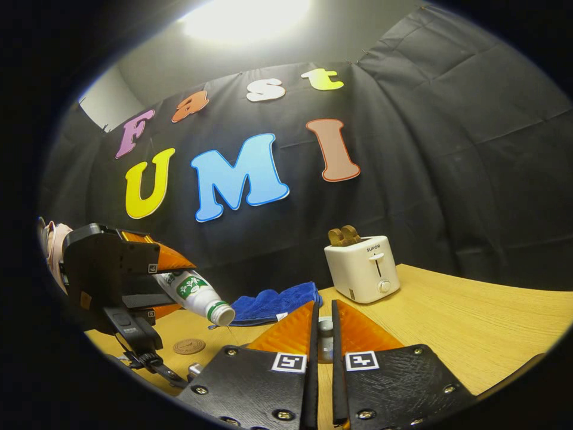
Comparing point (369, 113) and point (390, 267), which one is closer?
point (390, 267)

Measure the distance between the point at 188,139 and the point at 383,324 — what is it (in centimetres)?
106.4

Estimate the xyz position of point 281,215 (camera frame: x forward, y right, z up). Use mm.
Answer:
(690, -19, -1)

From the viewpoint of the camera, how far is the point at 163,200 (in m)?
0.702

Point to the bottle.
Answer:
(196, 293)

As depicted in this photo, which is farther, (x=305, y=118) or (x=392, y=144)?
(x=305, y=118)

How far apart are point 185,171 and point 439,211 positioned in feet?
3.351

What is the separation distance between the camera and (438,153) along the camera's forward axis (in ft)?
1.531

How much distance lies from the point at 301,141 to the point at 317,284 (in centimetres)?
65.3

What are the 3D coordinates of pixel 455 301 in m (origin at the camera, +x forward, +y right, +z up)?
(0.210, 0.302, -0.184)

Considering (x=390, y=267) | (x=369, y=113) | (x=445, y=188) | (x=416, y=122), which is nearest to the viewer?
(x=390, y=267)

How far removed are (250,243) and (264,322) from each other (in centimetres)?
33.0

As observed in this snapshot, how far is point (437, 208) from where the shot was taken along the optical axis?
0.507 metres

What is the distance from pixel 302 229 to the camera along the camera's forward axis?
682 mm

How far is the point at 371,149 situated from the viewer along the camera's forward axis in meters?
0.740

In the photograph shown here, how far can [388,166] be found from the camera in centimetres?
68.8

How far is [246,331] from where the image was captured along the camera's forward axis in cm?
38.6

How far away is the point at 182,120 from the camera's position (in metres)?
0.820
